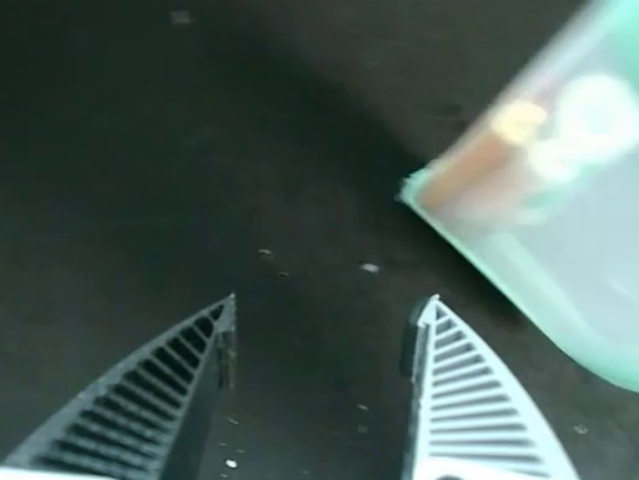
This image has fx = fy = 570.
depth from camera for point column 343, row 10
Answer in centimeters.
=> Approximately 28 centimetres.
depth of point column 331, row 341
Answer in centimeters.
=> Approximately 29 centimetres.
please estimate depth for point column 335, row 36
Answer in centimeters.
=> Approximately 28 centimetres.
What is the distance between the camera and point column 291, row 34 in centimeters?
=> Approximately 28 centimetres.
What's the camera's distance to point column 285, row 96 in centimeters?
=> Approximately 28 centimetres.
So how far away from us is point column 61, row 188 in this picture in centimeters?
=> Approximately 27 centimetres.
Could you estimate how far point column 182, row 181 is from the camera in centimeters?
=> Approximately 27 centimetres.
